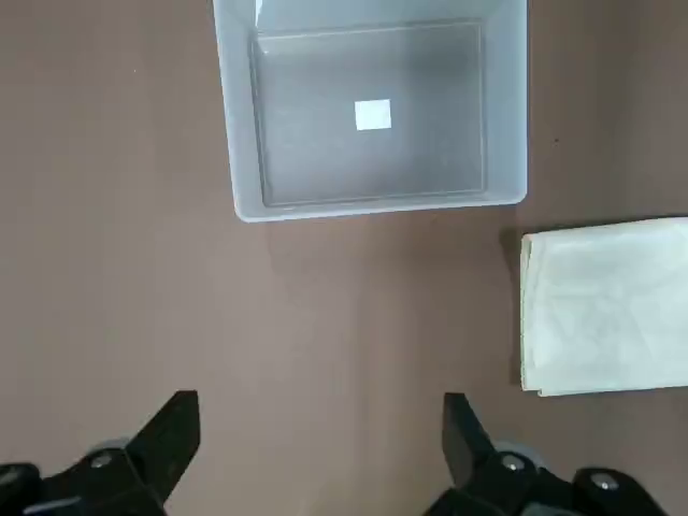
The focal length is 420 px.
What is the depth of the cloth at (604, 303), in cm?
60.7
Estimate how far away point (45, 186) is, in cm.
55.5
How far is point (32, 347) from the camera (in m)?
0.591
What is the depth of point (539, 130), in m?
0.543
